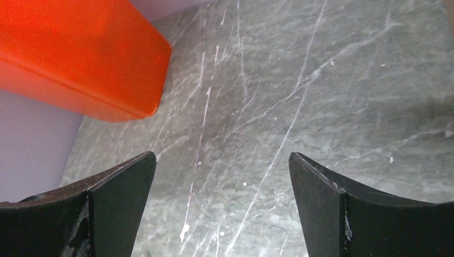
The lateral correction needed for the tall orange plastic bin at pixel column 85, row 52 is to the left.
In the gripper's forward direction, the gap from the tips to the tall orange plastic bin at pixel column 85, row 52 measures 31 cm.
